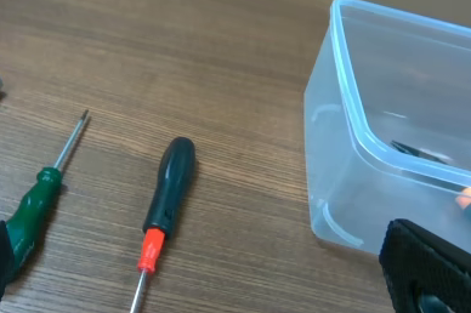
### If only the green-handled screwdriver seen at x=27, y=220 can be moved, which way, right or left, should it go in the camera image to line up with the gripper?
Right.

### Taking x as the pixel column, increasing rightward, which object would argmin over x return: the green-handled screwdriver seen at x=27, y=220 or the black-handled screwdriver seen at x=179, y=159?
The green-handled screwdriver.

